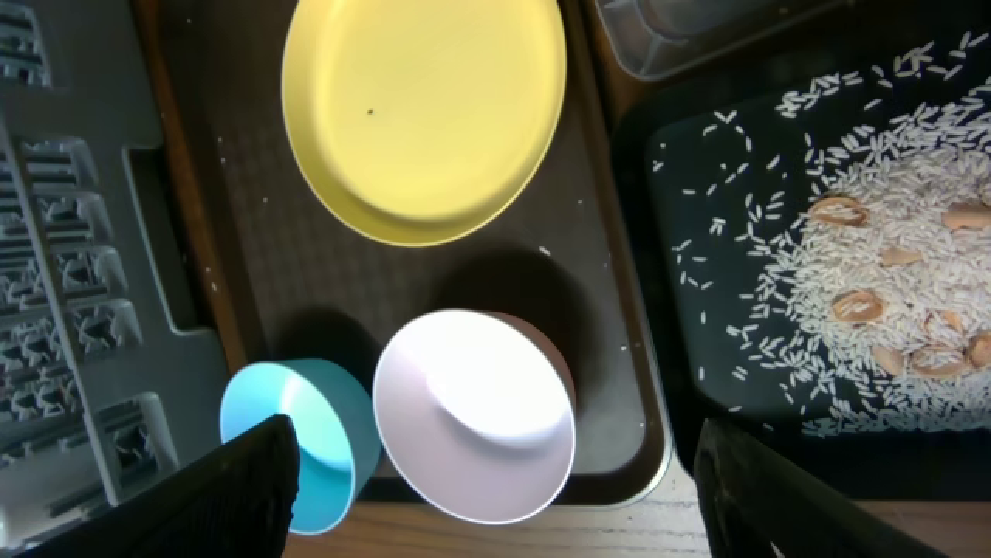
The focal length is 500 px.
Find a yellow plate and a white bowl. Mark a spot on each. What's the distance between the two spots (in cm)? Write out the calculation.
Yellow plate: pixel (425, 78), depth ≈ 29.6 cm
White bowl: pixel (473, 392), depth ≈ 31.3 cm
Difference in the image plane ≈ 19.1 cm
Depth difference = 31.3 - 29.6 = 1.7 cm
Distance = sqrt(difference in the image plane^2 + depth difference^2) = sqrt(19.1^2 + 1.7^2) = 19.2 cm
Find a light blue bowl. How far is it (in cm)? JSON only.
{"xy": [329, 440], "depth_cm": 37.3}
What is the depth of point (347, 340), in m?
0.352
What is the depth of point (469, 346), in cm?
29.9
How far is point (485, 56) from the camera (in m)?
0.278
